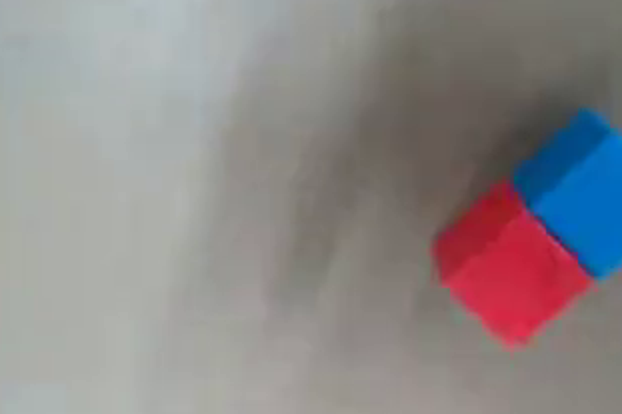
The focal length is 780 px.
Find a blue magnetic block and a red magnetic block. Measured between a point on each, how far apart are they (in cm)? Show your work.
Blue magnetic block: pixel (601, 195), depth: about 23.0 cm
Red magnetic block: pixel (511, 263), depth: about 23.7 cm
Gap across the image: about 3.3 cm
Depth gap = 23.7 - 23.0 = 0.7 cm
Distance = sqrt(gap across the image^2 + depth gap^2) = sqrt(3.3^2 + 0.7^2) = 3.4 cm
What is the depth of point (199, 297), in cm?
27.8
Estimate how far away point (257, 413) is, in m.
0.299
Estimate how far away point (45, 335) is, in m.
0.281
